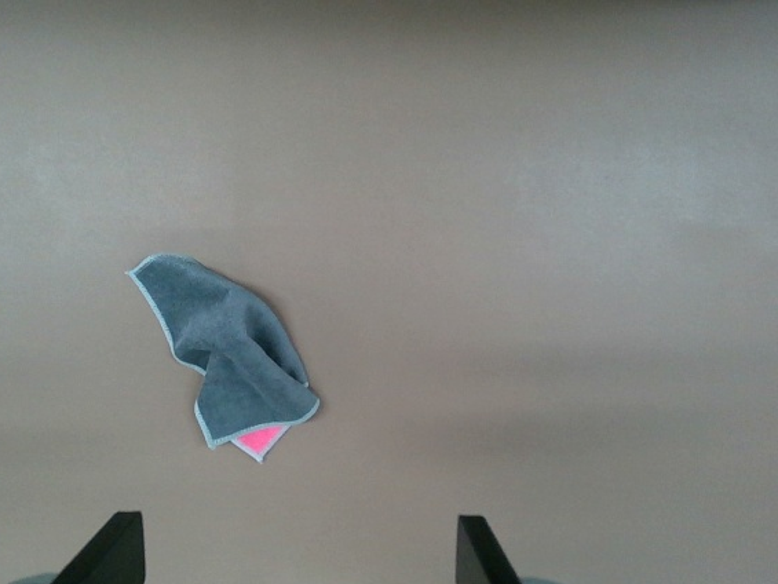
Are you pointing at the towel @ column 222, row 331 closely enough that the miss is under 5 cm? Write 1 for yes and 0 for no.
0
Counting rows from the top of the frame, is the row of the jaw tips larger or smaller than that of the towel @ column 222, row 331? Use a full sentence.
The row number is larger for the jaw tips.
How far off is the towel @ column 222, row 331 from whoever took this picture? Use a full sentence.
Along the camera's viewing axis, the towel @ column 222, row 331 is 51.2 cm out.
